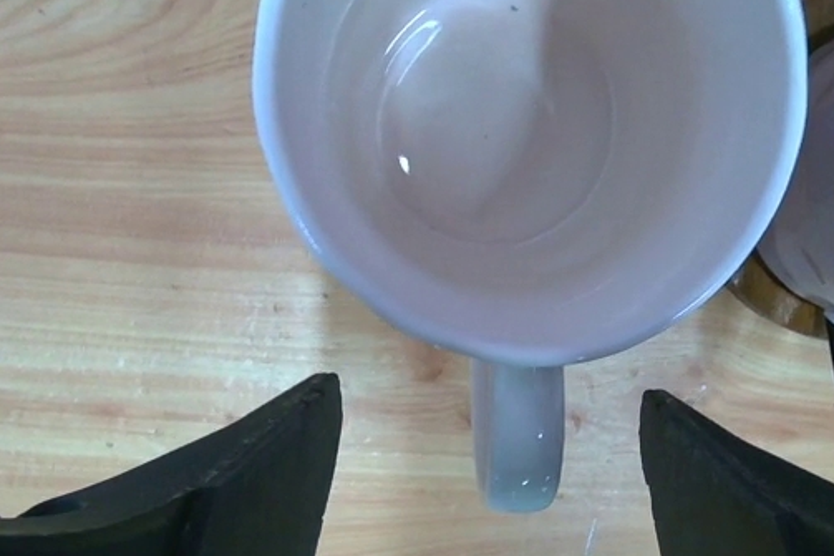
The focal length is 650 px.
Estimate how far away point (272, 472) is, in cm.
10.3
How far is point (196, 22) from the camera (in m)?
0.179
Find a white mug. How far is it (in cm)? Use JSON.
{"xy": [531, 118], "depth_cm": 18.7}
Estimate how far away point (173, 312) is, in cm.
19.7
